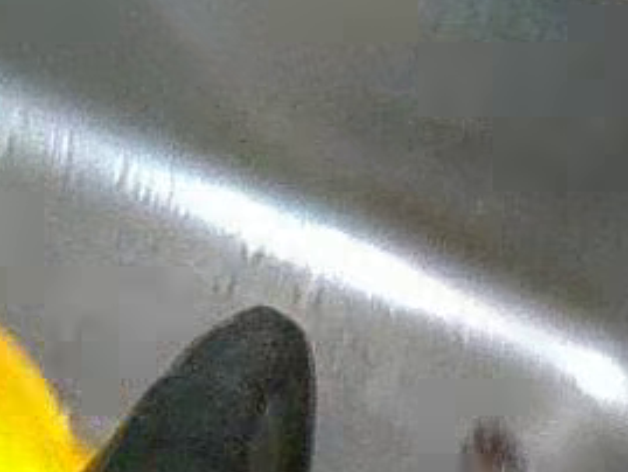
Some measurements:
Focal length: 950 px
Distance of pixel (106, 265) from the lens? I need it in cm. 31.9 cm or so.
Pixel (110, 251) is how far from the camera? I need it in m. That's 0.324 m.
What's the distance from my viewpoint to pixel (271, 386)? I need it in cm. It's 8.2 cm away.
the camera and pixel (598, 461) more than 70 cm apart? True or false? False.
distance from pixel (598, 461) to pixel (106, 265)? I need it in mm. About 177 mm.
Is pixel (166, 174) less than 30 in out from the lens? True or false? True.
